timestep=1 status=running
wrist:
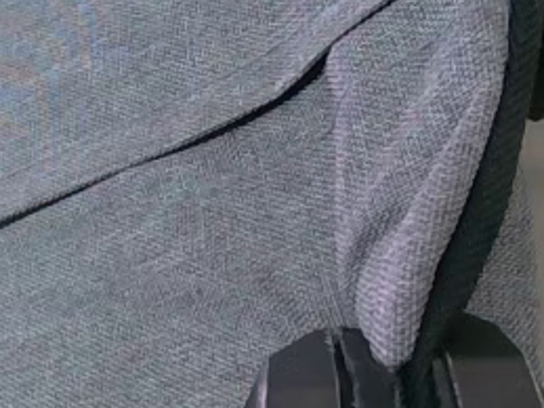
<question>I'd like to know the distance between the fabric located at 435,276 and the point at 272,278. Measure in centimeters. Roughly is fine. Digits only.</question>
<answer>3</answer>
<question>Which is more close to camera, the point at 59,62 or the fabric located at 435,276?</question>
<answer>fabric located at 435,276</answer>
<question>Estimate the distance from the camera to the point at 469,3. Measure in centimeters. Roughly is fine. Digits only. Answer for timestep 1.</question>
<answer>10</answer>
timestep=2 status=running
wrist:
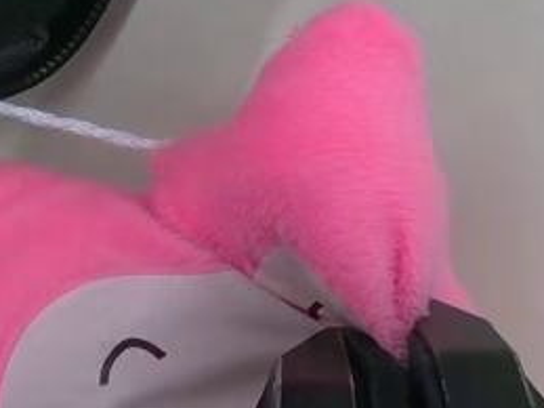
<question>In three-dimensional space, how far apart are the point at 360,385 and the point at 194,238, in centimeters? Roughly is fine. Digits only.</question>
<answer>4</answer>
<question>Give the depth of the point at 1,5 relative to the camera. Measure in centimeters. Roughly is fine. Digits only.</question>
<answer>13</answer>
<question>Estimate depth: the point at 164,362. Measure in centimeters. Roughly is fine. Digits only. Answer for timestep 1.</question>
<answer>11</answer>
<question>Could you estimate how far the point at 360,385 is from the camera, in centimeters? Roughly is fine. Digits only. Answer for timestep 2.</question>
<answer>8</answer>
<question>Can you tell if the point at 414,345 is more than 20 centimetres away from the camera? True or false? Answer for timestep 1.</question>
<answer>false</answer>
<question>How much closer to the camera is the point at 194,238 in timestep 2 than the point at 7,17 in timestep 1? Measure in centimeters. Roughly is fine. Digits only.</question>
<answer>6</answer>
